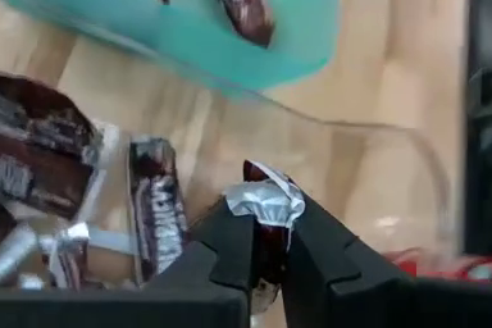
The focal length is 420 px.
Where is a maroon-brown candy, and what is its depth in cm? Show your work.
Pixel: (160, 221)
Edges: (132, 211), (182, 206)
Span in the image = √((182 − 132)² + (211 − 206)²) = 50 px
Real span ≈ 2.7 cm
Distance from the camera = focal length × real span / span in the image = 420 × 2.7 / 50 = 22.7 cm
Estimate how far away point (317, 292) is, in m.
0.07
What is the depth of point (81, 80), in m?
0.23
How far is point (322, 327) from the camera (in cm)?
6.3
